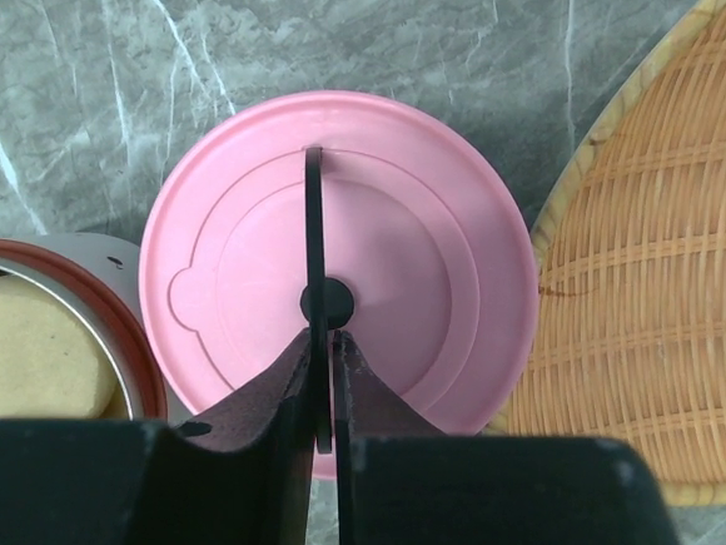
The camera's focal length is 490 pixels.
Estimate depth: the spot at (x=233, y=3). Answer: 0.21 m.
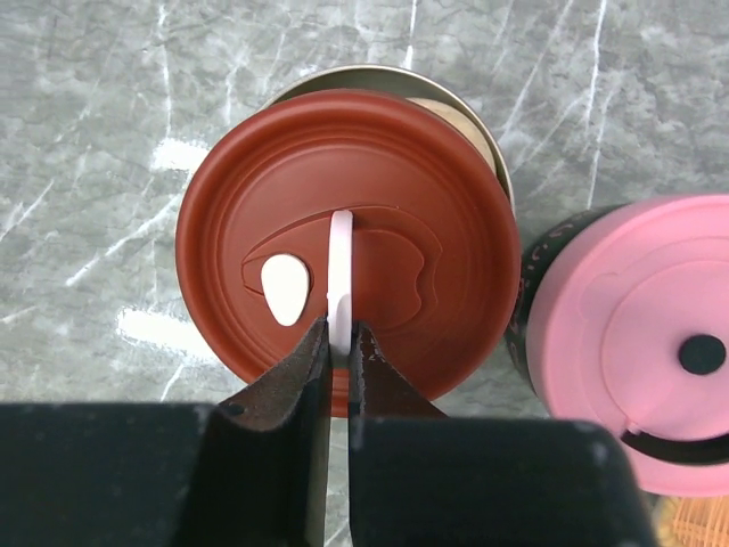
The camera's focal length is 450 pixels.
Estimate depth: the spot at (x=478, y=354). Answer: 0.15 m.
